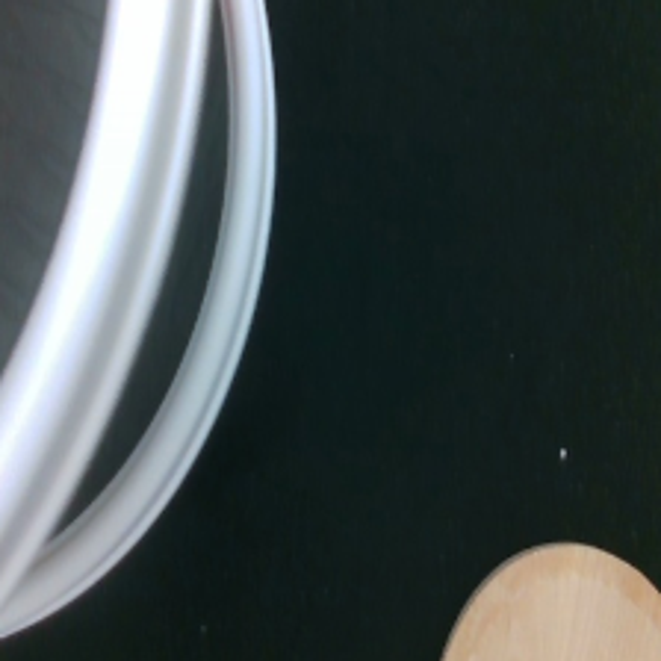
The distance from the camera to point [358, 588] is 31 centimeters.
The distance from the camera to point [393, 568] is 31 centimeters.
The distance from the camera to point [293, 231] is 32 centimeters.
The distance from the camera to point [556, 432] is 31 centimeters.
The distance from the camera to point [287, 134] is 32 centimeters.
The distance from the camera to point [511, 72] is 32 centimeters.
